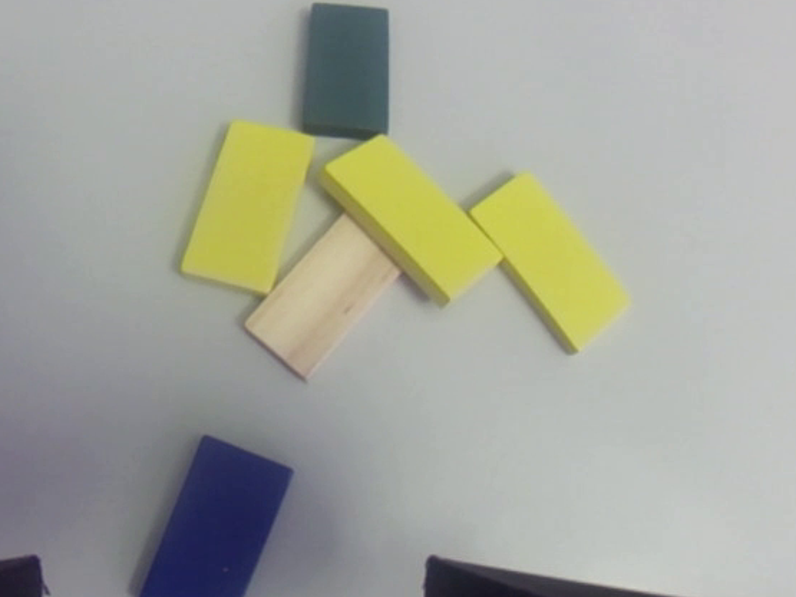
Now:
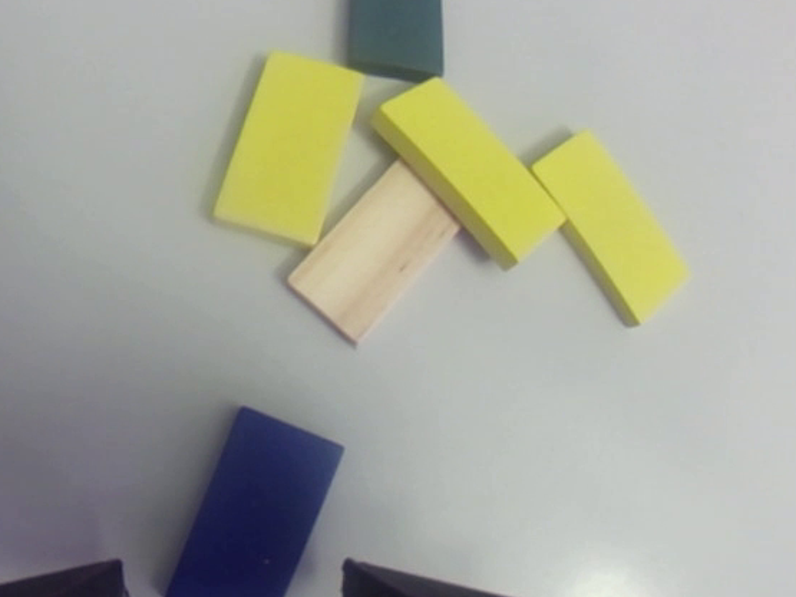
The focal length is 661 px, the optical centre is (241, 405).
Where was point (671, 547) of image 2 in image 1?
[621, 562]
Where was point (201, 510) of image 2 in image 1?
[169, 524]
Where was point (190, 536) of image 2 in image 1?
[159, 546]
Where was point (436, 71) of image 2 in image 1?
[382, 128]
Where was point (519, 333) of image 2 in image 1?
[459, 365]
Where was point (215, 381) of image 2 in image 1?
[182, 413]
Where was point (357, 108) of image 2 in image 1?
[308, 168]
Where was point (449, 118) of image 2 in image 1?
[389, 173]
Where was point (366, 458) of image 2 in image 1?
[316, 479]
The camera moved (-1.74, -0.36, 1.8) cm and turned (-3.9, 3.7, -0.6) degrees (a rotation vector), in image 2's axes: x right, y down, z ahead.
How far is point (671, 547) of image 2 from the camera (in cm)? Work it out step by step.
Same point in image 1: (621, 562)
Lens distortion: too large to triangulate
Estimated depth ≈ 12.5 cm
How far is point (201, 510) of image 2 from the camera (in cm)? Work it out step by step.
Same point in image 1: (169, 524)
Lens distortion: small
Without the rotation = (169, 524) rotated by (3.9, -3.7, 0.6) degrees = (125, 478)
Parallax in x = 125 - 201 = -76 px
Pixels from centre = 125 - 241 = -116 px
Depth = (focal length × move right - pixels from centre × move ahead) / parallax = (661 × (-1.74) - (-116) × 1.8) / (-76) = (-1150.14 - (-208.8)) / (-76) = -941.34 / (-76) = 12.4 cm
